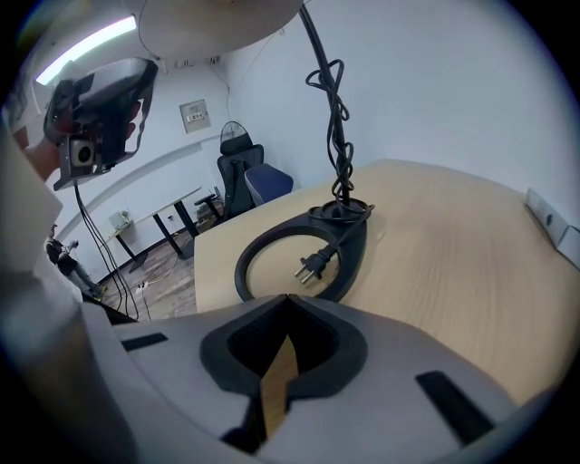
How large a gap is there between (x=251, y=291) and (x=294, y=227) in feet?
0.354

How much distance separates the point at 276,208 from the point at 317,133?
104.2cm

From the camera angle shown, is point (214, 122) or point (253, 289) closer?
point (253, 289)

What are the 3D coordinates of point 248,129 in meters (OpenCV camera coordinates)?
(-0.672, -1.569, 1.829)

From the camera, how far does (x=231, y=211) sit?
44.80 inches

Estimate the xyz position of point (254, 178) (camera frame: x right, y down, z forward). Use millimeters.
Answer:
(-212, -283, 741)

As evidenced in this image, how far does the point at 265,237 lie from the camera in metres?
0.203

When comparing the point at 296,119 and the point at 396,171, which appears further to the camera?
the point at 296,119

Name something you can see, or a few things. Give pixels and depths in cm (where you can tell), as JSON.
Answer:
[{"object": "plug", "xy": [311, 265], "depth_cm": 13.7}, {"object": "bench", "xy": [452, 245]}]

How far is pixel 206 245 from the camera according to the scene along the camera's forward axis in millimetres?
247

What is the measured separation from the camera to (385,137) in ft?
2.051

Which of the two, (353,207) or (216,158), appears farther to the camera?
(216,158)

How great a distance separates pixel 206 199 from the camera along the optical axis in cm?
106.0

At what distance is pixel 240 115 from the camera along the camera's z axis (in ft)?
5.961

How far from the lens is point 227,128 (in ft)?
5.550

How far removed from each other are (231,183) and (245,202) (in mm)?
248

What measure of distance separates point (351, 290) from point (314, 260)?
48 millimetres

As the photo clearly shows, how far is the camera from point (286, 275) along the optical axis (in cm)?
15.2
